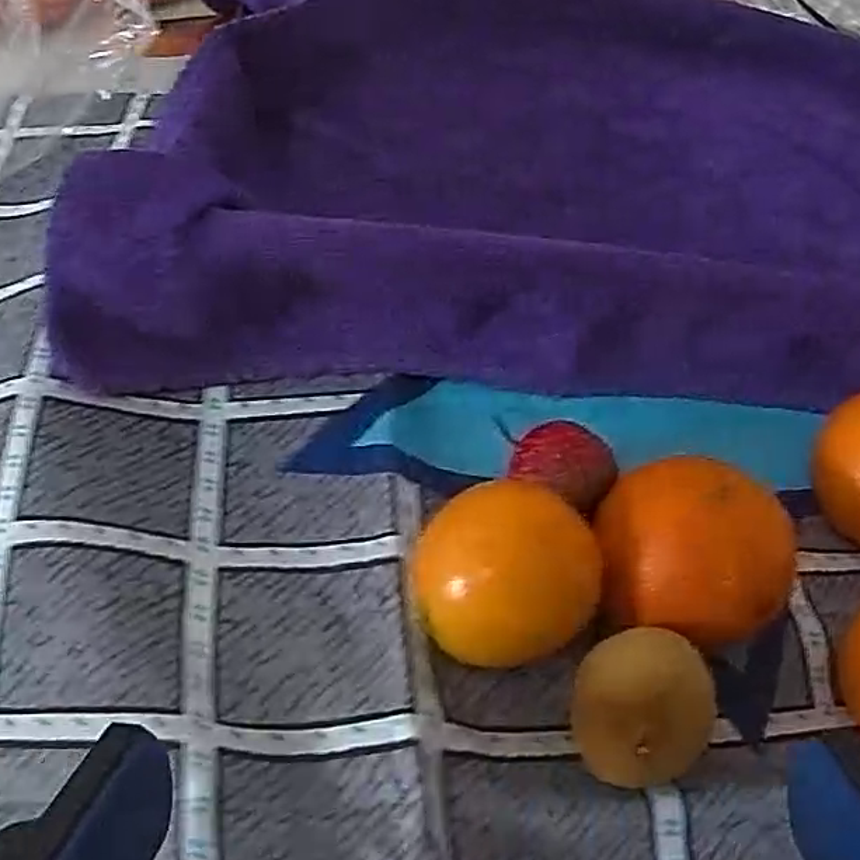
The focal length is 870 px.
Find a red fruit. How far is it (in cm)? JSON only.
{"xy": [564, 458], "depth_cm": 17.0}
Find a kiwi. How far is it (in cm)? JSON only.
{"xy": [641, 704], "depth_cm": 14.0}
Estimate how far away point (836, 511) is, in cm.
18.7
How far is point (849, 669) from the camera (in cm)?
15.8
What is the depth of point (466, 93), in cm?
27.2
